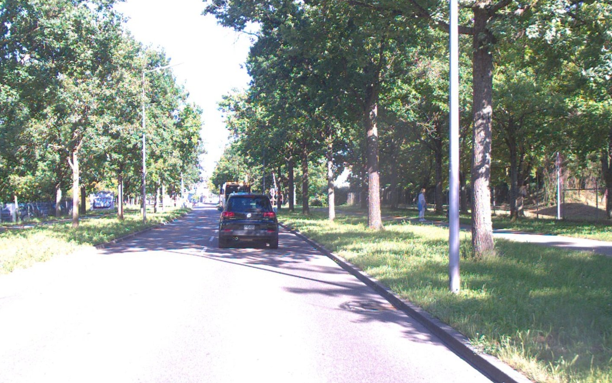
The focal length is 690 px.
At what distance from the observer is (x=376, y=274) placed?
13.0m

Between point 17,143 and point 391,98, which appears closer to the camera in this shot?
point 391,98

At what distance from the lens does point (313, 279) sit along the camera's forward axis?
43.9 ft

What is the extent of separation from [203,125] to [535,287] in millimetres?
46382

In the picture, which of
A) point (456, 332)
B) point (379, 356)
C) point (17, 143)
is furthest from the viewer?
point (17, 143)

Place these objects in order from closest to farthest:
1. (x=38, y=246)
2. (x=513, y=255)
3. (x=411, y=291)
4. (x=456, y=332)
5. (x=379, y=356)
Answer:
1. (x=379, y=356)
2. (x=456, y=332)
3. (x=411, y=291)
4. (x=513, y=255)
5. (x=38, y=246)

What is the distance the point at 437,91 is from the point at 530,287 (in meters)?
13.3

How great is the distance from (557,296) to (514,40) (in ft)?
21.4

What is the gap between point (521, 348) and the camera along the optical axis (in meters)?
6.48

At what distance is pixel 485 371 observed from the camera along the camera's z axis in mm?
6368

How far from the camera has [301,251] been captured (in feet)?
66.5

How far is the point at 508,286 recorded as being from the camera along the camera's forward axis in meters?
10.2

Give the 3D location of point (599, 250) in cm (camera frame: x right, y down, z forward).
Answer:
(696, 134, 1677)

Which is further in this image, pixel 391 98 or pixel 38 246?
pixel 391 98

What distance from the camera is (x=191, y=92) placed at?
5394 cm

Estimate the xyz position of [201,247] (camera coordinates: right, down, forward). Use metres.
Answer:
(-3.27, 1.66, 21.52)

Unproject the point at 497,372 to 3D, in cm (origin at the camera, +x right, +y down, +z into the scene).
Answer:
(171, 154, 628)

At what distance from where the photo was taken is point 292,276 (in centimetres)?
1375

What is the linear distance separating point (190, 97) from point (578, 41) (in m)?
40.4

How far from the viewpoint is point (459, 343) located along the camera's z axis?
7431 millimetres

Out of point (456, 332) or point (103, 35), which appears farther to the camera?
point (103, 35)

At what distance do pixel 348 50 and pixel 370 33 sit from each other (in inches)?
125

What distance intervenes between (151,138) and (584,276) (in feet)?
106
